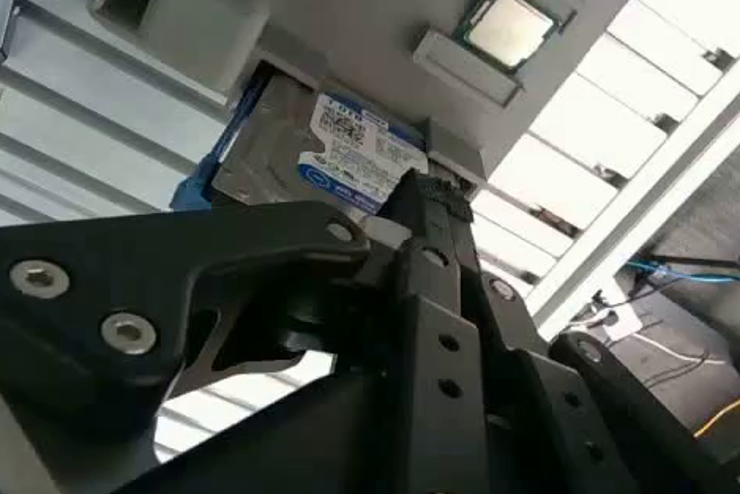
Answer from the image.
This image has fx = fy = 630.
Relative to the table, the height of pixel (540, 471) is twenty-seven centimetres.
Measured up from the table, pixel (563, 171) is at zero centimetres.
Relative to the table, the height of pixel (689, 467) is twenty-six centimetres.
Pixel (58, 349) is twenty-seven centimetres above the table.
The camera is thirty-two centimetres above the table.
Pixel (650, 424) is twenty-five centimetres above the table.
